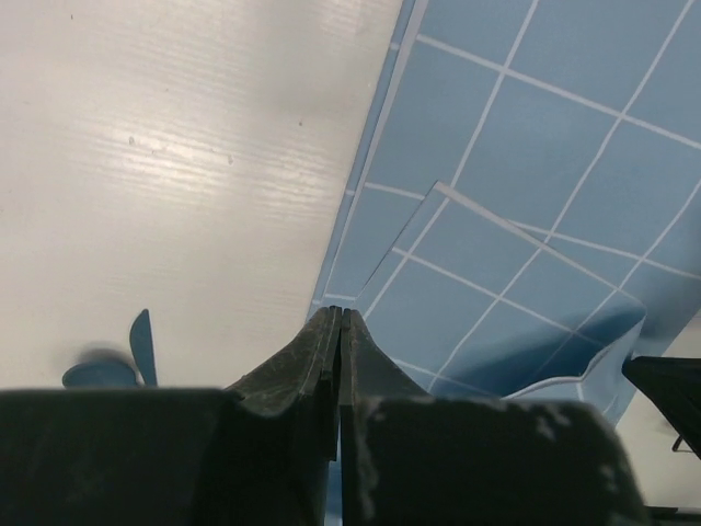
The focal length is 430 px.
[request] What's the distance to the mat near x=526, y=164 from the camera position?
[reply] 263 mm.
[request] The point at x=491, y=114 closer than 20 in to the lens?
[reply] Yes.
